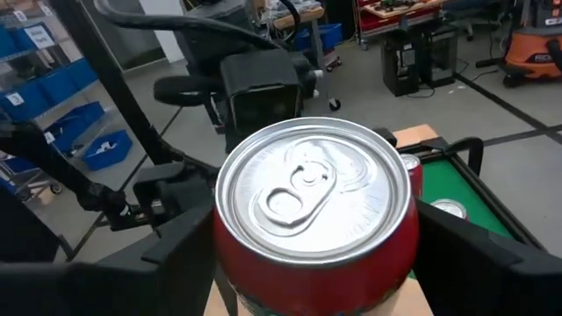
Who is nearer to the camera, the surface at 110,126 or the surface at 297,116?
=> the surface at 297,116
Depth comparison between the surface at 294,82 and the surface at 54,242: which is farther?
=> the surface at 54,242
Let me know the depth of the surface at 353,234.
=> 7.3 cm
